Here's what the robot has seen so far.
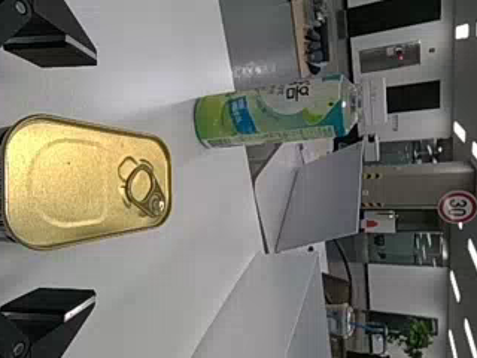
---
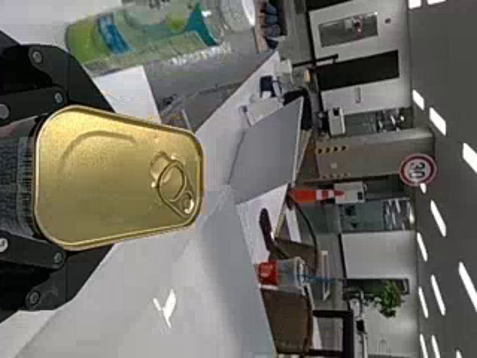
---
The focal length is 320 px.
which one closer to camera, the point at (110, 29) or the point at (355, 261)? the point at (110, 29)
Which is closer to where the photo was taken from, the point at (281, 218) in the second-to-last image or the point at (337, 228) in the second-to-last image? the point at (337, 228) in the second-to-last image
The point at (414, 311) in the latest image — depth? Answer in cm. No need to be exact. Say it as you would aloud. eight hundred ninety-eight centimetres
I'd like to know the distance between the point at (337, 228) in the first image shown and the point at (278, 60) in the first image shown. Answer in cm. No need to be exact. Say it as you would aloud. three hundred twenty-six centimetres
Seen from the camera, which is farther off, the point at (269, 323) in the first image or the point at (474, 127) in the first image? the point at (474, 127) in the first image
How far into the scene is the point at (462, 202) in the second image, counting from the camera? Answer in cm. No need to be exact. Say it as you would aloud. five hundred fifty-five centimetres
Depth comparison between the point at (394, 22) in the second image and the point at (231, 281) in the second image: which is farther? the point at (394, 22) in the second image
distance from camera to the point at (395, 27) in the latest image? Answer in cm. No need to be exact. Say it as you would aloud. nine hundred thirty-seven centimetres
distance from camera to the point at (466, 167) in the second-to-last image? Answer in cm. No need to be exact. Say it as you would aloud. seven hundred eighteen centimetres
